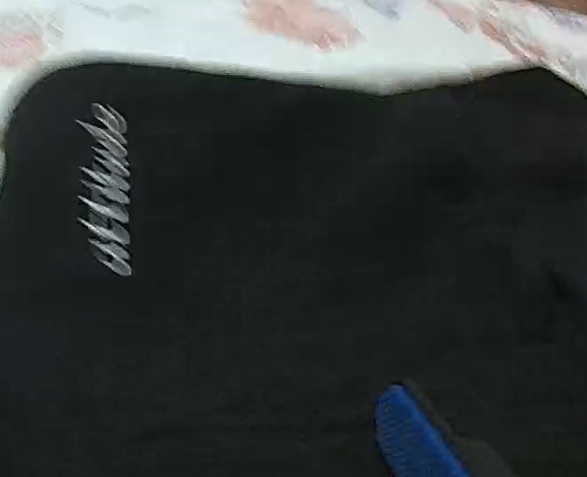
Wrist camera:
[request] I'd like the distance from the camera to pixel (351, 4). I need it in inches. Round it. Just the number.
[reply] 17
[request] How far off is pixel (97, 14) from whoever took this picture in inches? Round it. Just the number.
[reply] 14
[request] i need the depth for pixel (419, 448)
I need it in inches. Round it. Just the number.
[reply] 4
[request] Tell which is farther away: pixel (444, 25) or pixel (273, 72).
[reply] pixel (444, 25)
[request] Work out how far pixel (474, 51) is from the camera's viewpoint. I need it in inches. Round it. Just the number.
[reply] 16
